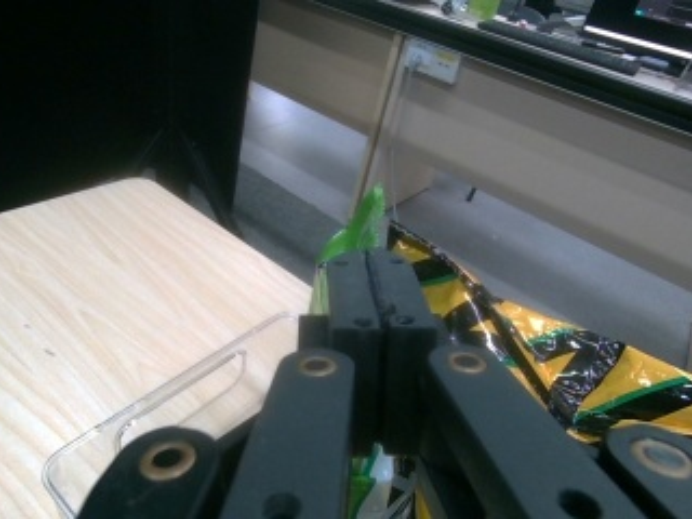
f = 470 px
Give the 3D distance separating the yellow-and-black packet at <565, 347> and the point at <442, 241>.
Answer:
About 1682 millimeters
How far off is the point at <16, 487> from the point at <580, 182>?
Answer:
About 1378 millimeters
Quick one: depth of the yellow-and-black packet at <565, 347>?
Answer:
About 176 millimeters
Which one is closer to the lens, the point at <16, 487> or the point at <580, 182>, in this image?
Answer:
The point at <16, 487>
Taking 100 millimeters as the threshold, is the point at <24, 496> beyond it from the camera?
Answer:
Yes
